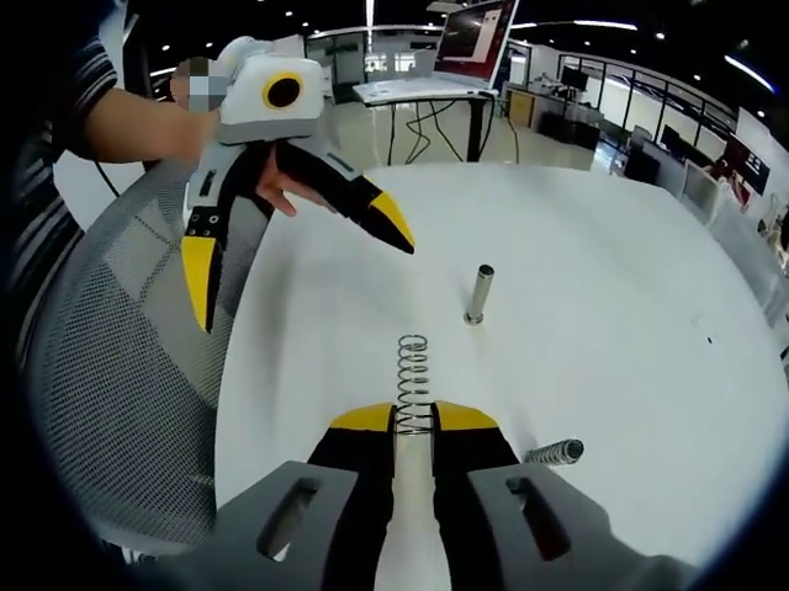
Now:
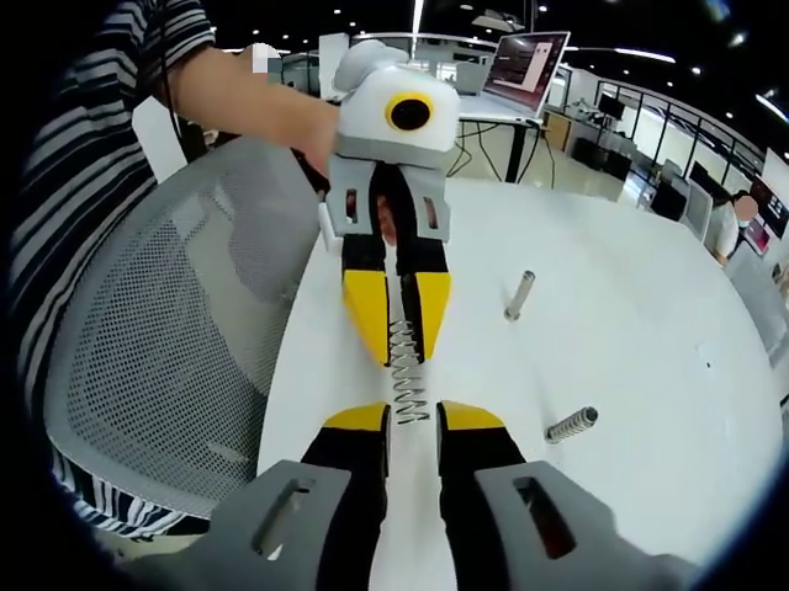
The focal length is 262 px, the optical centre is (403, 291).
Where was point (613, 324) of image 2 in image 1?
[599, 309]
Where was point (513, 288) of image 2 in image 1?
[471, 286]
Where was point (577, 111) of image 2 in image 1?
[540, 86]
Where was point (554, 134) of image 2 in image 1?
[518, 111]
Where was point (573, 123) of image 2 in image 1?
[537, 99]
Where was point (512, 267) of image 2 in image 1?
[472, 257]
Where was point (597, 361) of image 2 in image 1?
[583, 359]
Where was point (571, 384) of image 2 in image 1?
[553, 393]
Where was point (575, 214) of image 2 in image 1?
[543, 188]
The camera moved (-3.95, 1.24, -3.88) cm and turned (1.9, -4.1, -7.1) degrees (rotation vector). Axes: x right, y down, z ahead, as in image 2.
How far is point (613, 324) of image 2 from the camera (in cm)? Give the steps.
Same point in image 1: (599, 309)
Lens distortion: too large to triangulate
Depth ≈ 24.1 cm
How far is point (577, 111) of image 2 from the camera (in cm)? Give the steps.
Same point in image 1: (540, 86)
Lens distortion: too large to triangulate
Depth ≈ 338.7 cm
